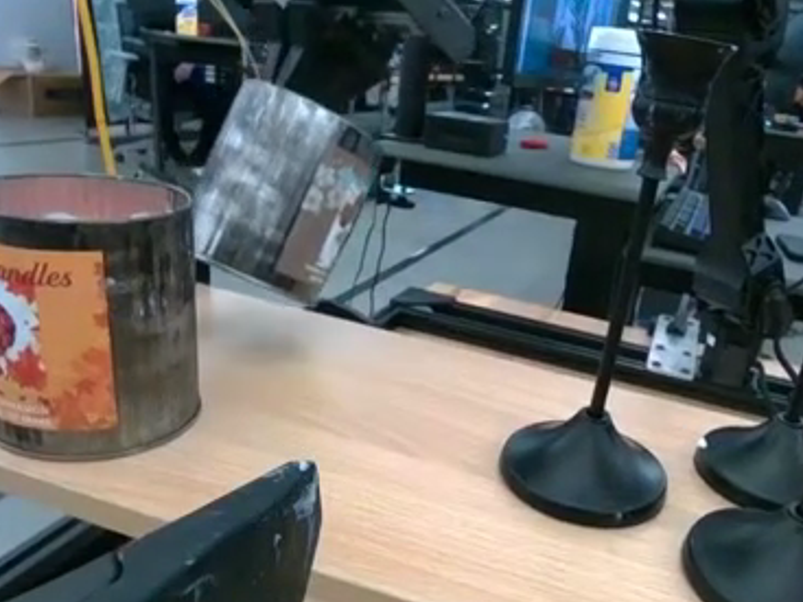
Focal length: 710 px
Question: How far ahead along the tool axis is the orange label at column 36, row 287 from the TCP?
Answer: 121 mm

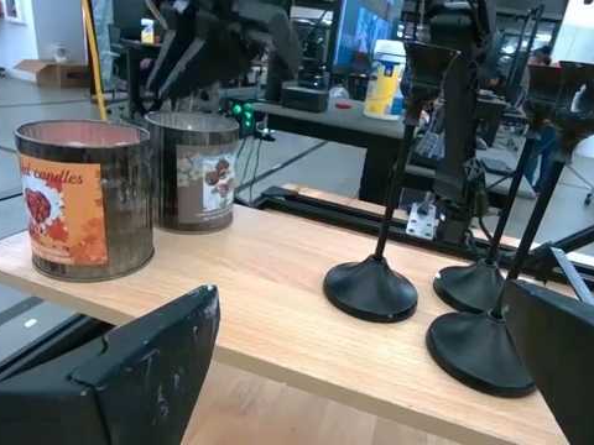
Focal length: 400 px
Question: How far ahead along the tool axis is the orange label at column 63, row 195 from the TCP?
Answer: 123 mm

